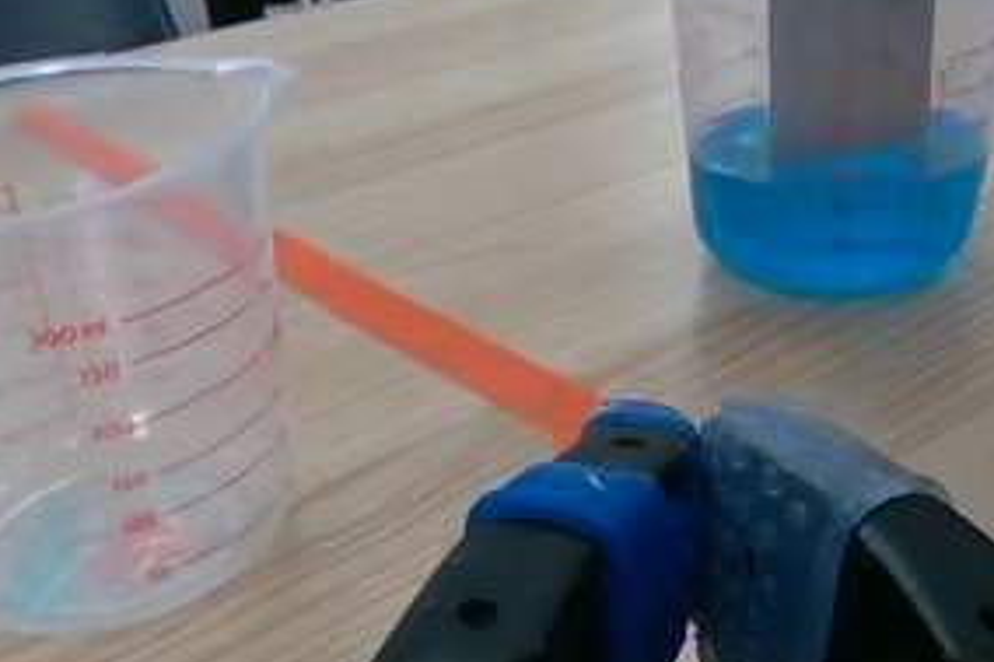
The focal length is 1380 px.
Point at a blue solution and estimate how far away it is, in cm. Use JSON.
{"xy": [869, 218], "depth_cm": 34.6}
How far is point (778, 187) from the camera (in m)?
0.35
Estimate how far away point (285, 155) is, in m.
0.49
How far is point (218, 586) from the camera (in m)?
0.27
